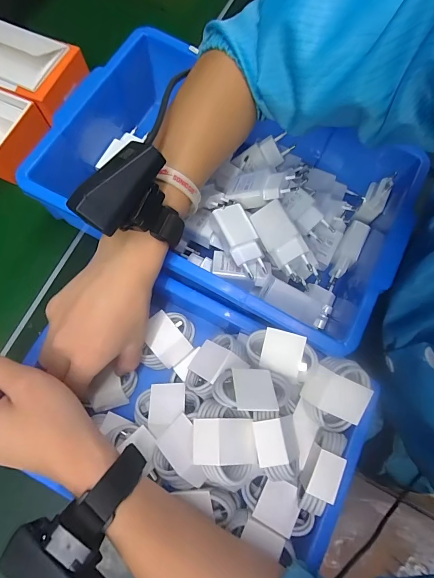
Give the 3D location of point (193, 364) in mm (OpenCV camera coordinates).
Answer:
(-24, 76, 332)

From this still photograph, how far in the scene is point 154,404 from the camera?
323 mm

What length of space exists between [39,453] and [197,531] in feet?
0.414

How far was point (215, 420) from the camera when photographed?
0.278m

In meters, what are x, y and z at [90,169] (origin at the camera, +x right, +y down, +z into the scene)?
(-0.157, -0.149, 0.413)

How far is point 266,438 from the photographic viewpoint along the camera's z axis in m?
0.278

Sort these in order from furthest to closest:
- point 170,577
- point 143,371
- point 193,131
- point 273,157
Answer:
point 273,157, point 143,371, point 193,131, point 170,577

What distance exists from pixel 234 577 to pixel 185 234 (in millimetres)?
305

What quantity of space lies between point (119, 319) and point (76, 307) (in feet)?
0.111

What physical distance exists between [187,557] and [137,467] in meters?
0.069

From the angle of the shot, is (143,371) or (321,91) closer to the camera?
(321,91)

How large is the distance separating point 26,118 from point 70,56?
3.95 inches

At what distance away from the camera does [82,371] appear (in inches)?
10.57

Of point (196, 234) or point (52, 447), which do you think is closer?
point (52, 447)

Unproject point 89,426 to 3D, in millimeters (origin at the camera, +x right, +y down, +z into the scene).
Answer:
(-96, 104, 252)

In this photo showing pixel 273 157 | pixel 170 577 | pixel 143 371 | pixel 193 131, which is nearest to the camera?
pixel 170 577

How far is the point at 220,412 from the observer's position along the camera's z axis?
282 millimetres

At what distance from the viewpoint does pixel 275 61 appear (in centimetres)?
25.2

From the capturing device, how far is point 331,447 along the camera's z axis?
27.7cm

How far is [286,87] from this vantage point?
263mm

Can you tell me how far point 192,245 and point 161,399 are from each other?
0.572ft

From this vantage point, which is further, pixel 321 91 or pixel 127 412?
pixel 127 412

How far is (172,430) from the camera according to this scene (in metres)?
0.309
